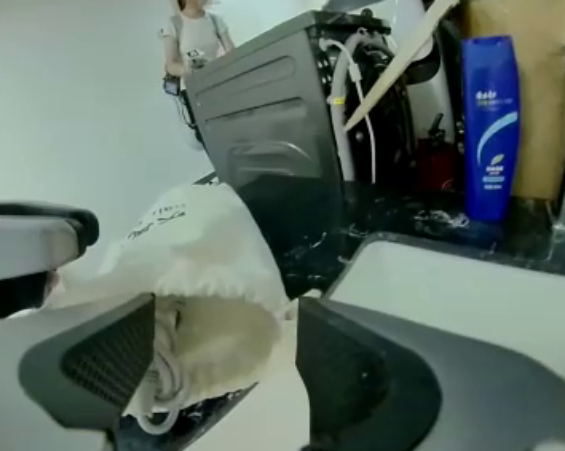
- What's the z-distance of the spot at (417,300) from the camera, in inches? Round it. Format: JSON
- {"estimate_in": 8}
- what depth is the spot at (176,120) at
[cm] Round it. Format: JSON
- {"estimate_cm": 181}
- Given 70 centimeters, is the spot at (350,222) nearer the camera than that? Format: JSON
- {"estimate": true}
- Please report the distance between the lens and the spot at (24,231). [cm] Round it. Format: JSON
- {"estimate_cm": 8}
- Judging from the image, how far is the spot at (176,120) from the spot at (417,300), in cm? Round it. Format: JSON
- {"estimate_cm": 214}
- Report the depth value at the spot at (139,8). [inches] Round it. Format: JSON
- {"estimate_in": 50}
